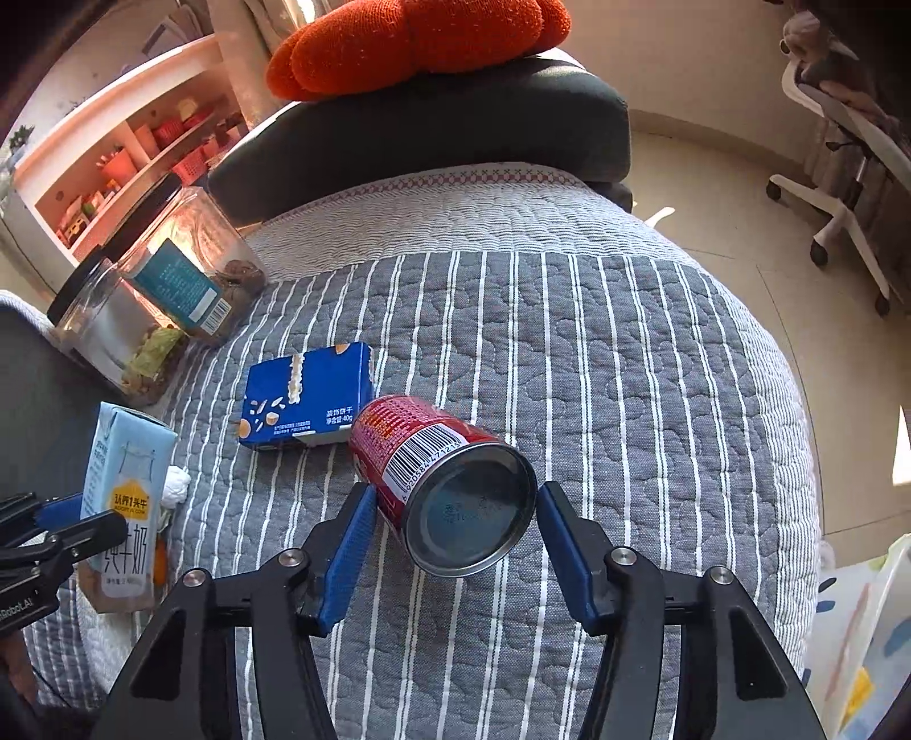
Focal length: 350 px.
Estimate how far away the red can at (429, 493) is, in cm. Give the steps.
Actual span ≈ 4.5 cm
Opposite edges: (403, 545), (467, 423)
Apparent span = √((467 - 403)² + (545 - 423)²) = 138 px
Depth = focal length × actual span / apparent span = 350 × 4.5 / 138 = 11.4 cm
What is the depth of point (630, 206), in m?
0.355
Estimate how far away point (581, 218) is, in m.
0.250
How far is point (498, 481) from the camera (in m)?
0.115
